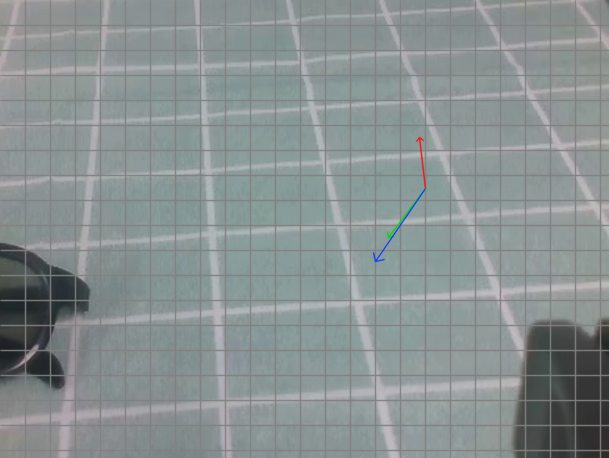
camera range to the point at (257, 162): 386 millimeters
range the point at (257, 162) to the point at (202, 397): 128 millimeters
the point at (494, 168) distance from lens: 384 millimeters
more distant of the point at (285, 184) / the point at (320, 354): the point at (285, 184)
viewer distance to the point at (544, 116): 413 millimeters
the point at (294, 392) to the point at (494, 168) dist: 146 millimeters
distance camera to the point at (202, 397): 290 millimeters
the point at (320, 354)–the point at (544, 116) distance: 176 millimeters
